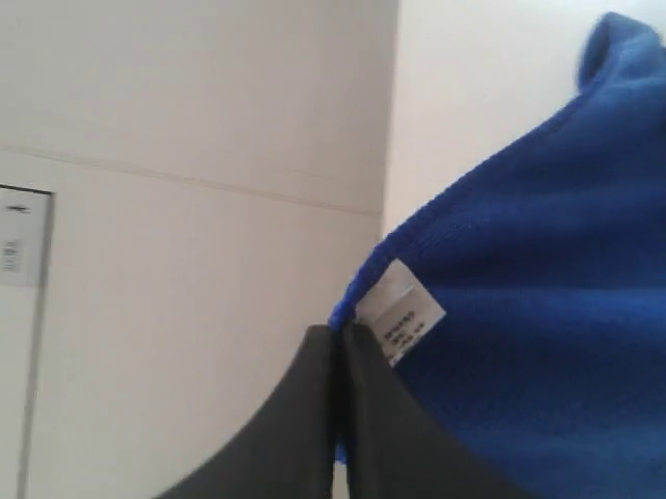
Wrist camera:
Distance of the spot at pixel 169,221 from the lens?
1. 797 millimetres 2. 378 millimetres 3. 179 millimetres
1
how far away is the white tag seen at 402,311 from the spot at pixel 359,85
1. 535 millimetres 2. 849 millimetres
2
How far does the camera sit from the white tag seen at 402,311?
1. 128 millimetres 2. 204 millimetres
1
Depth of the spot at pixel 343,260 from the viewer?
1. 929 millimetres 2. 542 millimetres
1
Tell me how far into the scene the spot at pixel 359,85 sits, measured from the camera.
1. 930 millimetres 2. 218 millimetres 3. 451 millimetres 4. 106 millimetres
1
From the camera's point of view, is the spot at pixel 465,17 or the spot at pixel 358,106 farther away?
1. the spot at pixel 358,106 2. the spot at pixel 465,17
1
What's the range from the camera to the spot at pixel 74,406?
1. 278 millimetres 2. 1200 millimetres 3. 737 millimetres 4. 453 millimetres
3
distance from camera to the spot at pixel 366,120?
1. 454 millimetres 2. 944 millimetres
2
